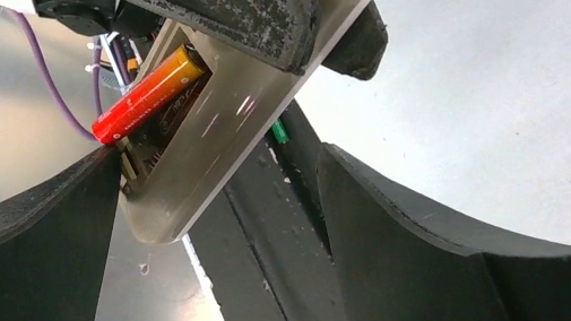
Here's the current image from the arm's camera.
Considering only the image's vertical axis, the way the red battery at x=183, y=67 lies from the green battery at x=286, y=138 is up.
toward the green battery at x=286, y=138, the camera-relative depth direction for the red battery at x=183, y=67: farther
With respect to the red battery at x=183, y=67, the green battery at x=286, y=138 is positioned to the right in the frame.
